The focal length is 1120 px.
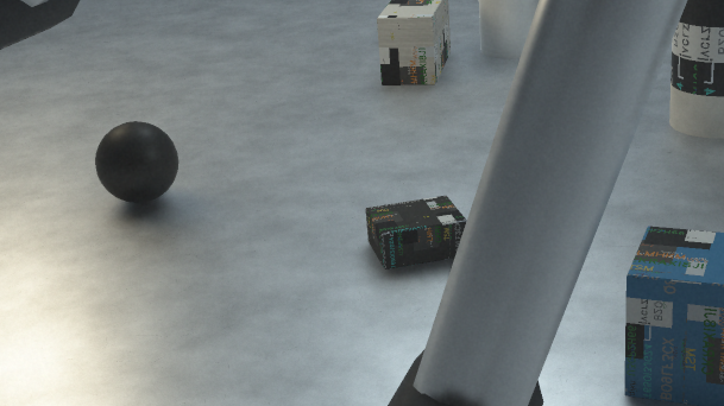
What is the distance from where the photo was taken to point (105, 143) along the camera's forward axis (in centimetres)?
94.9

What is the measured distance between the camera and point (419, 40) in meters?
1.224

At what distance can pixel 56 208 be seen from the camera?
3.222ft

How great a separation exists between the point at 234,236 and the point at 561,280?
0.554 meters

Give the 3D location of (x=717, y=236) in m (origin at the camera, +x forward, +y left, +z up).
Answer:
(0.645, -0.206, -0.020)

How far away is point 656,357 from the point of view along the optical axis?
0.622 m

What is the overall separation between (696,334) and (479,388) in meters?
0.263

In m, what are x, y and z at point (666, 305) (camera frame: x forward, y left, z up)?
(0.607, -0.166, -0.056)

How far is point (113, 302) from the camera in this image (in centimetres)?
80.4

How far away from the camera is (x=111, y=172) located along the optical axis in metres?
0.942

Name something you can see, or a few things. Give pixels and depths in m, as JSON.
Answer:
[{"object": "mug", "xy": [508, 10], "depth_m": 1.293}, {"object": "ball", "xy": [137, 162], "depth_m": 0.937}]

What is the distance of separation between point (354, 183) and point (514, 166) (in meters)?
0.633

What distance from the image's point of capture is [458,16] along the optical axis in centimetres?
153.2

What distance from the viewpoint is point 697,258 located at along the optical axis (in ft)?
2.040
